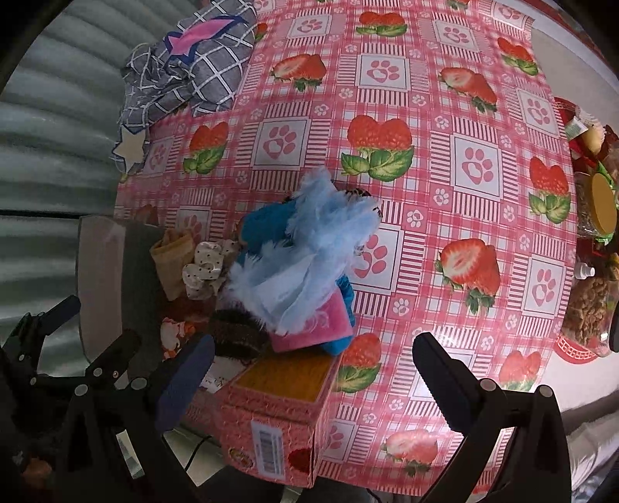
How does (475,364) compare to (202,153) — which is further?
(202,153)

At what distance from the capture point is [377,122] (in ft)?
0.794

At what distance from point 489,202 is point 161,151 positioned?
1.766 feet

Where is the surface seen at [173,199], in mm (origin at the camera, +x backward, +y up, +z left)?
(-356, 116, 235)

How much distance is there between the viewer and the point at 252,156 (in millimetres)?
300

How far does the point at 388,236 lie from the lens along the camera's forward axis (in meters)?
0.245

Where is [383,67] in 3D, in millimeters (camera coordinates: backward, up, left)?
(-233, 273, -102)

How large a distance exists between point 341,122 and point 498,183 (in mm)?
202

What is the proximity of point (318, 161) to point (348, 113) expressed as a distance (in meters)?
0.076

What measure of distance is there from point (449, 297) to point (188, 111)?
51.5 centimetres

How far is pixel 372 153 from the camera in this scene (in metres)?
0.247

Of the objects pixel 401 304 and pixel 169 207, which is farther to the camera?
pixel 169 207

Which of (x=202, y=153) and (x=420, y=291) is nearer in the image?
(x=420, y=291)

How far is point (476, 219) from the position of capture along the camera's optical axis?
21.0cm

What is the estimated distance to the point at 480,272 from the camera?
21.0 cm

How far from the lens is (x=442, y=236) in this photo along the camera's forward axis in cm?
22.5

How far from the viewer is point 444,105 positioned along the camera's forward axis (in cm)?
21.1
